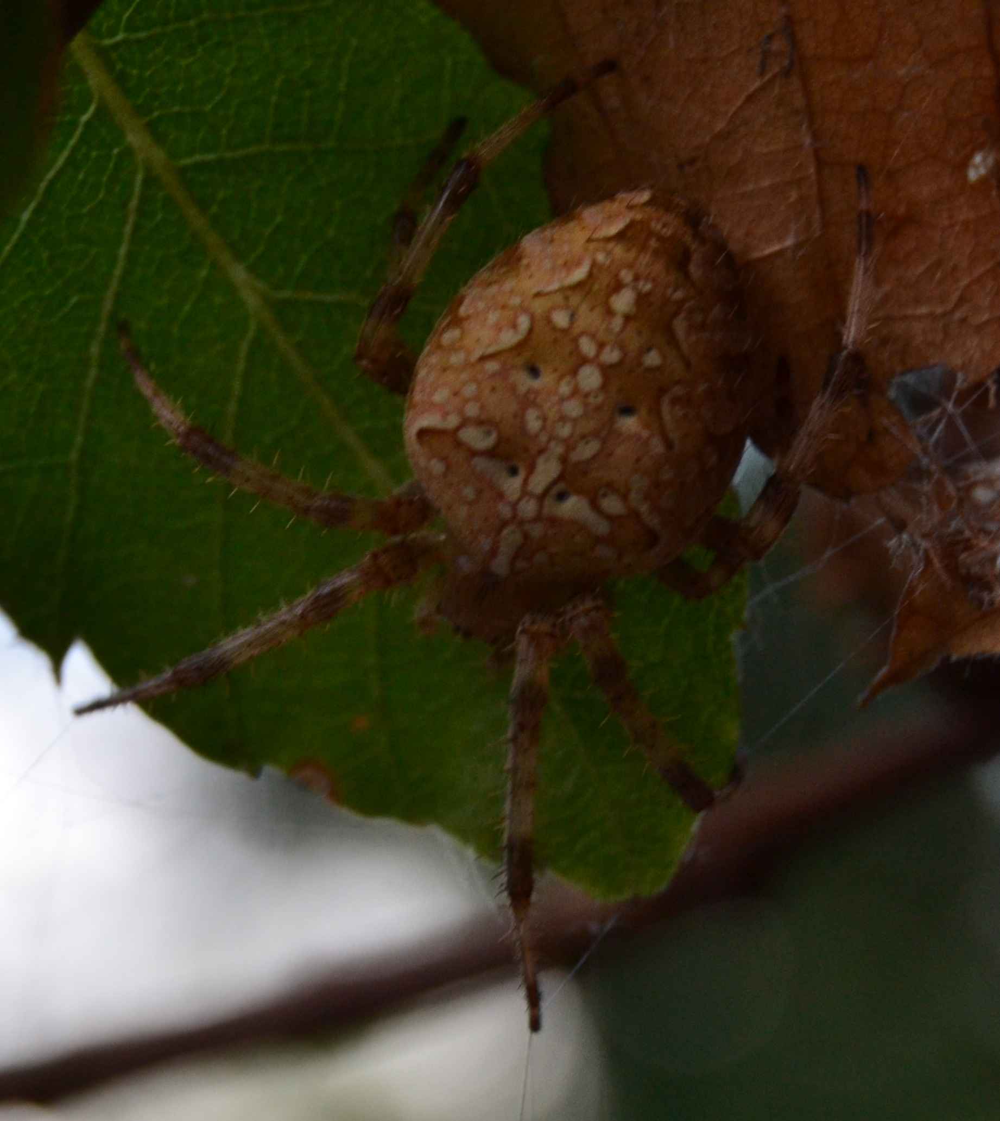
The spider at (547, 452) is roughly 22mm across.
